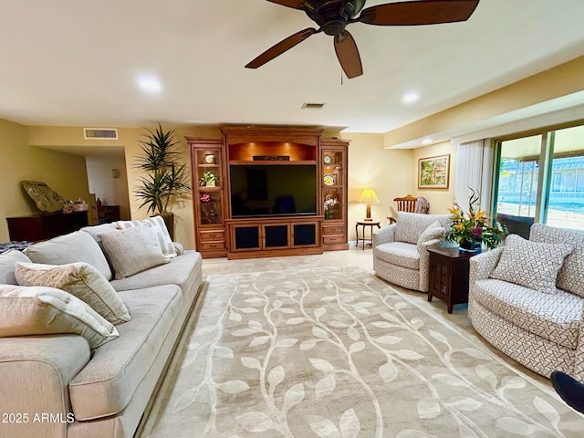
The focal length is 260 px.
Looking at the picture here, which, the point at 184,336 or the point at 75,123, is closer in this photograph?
the point at 184,336

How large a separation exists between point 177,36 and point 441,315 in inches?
133

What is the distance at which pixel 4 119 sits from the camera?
412 cm

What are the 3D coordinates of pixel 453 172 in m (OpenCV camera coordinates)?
(3.06, -0.87, 4.96)

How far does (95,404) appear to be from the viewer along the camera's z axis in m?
1.16

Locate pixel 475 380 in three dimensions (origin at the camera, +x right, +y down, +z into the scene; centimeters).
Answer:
(122, 107, 174)

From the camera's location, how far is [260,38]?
2084mm

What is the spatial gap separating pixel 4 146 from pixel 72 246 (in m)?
3.79

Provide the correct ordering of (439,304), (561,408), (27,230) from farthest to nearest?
(27,230), (439,304), (561,408)

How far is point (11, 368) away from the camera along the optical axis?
107 cm

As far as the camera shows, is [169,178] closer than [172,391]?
No

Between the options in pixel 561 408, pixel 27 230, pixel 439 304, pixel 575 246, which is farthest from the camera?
pixel 27 230

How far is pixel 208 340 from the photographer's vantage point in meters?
2.25

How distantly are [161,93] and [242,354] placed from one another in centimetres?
301

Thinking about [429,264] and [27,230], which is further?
[27,230]

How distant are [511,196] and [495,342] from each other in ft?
9.84

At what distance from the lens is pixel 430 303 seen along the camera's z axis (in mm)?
2910

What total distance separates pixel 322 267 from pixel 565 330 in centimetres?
285

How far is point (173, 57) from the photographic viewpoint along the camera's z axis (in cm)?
230

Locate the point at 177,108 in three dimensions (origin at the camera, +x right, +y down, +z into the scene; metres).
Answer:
(-1.63, -1.58, 3.75)

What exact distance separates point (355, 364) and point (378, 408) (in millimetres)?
386

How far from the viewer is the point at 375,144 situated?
19.4 feet

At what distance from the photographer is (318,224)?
515 cm
